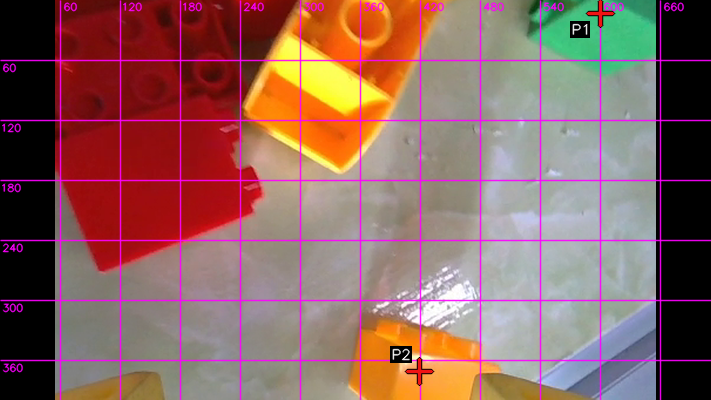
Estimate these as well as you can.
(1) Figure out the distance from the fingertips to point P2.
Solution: 1.6 in
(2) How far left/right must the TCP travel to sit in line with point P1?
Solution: right by 3.6 in
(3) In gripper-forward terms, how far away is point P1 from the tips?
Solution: 3.8 in
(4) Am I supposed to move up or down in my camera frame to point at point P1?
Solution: up
